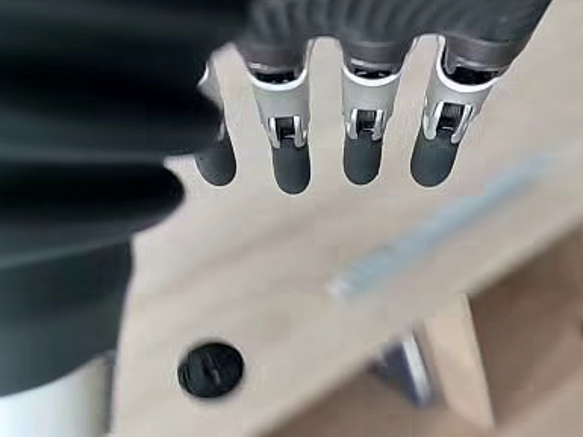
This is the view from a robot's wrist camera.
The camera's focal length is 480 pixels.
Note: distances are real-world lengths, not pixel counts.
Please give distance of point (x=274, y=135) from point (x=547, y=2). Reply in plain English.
Looks like 10.9cm.
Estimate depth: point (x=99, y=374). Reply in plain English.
Somewhere near 9.1cm.
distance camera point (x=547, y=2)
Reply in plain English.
Looks like 9.2cm.
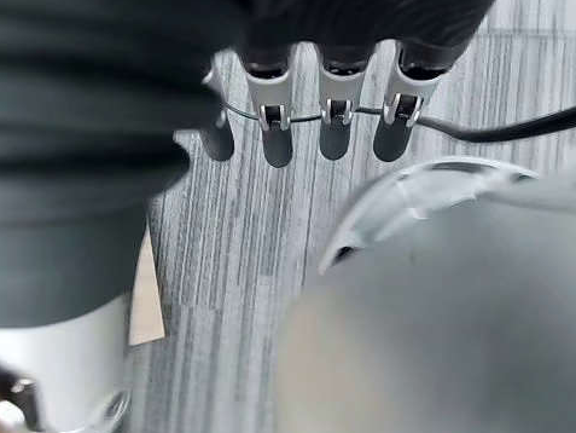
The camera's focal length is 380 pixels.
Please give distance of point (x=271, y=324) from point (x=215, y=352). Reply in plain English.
Looks like 10.6cm.
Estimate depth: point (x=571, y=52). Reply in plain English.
Somewhere near 63.6cm.
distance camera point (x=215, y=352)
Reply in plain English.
Looks like 62.1cm.
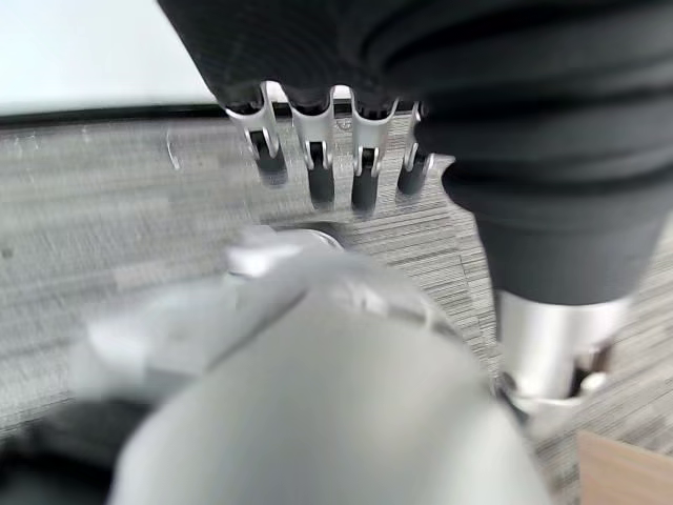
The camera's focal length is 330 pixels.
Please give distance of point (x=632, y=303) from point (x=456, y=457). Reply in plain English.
Looks like 104.1cm.
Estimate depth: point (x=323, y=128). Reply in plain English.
Somewhere near 15.0cm.
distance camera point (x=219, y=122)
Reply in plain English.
Looks like 62.2cm.
